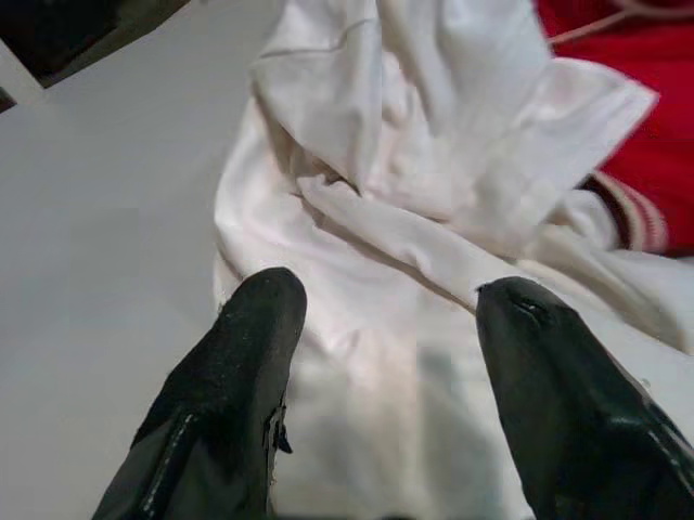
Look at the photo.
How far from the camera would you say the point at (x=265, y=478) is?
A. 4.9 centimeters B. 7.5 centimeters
B. 7.5 centimeters

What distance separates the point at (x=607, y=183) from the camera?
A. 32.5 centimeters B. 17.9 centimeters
B. 17.9 centimeters

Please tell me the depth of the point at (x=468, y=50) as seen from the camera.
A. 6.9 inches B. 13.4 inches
A. 6.9 inches

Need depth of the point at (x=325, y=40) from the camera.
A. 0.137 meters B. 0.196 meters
B. 0.196 meters

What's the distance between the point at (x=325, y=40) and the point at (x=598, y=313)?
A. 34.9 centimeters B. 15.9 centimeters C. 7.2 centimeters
B. 15.9 centimeters

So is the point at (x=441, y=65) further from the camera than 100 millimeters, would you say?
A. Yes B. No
A. Yes

